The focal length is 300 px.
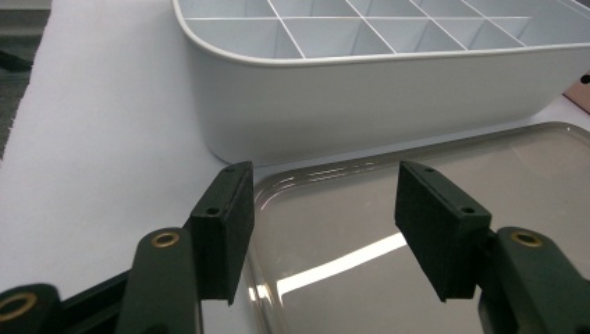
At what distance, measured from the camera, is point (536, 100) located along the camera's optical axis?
0.769 feet

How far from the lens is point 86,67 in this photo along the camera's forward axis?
21.5 cm

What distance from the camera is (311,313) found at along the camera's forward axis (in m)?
0.136

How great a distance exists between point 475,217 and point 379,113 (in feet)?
0.368

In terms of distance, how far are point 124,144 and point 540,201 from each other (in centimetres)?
27.3

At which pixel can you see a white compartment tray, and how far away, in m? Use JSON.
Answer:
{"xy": [376, 89], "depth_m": 0.153}

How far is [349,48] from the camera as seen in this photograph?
0.728 ft

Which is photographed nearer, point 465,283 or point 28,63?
point 465,283

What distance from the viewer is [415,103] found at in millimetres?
176

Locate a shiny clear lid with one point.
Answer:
(351,217)

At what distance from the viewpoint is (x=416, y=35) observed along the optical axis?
0.235m

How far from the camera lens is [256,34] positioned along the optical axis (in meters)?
0.189

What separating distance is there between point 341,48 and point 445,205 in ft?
0.570

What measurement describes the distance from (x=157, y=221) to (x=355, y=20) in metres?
0.178

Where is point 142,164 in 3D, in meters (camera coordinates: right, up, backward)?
(-0.087, 0.001, -0.171)

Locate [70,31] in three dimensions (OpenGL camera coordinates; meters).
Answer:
(-0.179, 0.108, -0.238)

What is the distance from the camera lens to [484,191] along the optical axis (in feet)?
0.666

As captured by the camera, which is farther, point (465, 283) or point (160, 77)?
point (160, 77)

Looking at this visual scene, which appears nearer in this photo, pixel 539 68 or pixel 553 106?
pixel 539 68
